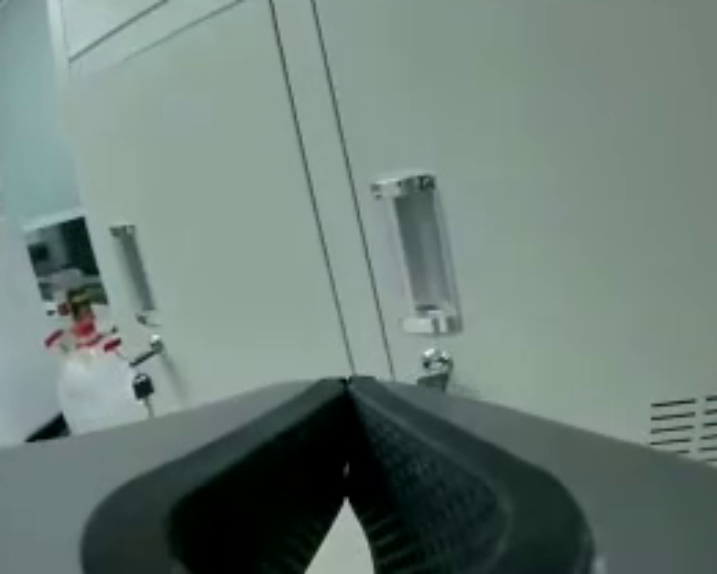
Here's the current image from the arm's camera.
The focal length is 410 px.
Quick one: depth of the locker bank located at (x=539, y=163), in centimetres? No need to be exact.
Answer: 21 cm
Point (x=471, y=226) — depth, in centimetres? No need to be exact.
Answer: 24 cm
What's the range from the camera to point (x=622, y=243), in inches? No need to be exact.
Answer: 8 in
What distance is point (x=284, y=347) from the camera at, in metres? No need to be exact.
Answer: 0.34 m
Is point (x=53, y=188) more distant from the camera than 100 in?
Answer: no
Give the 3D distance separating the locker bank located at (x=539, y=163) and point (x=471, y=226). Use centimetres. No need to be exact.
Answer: 5 cm
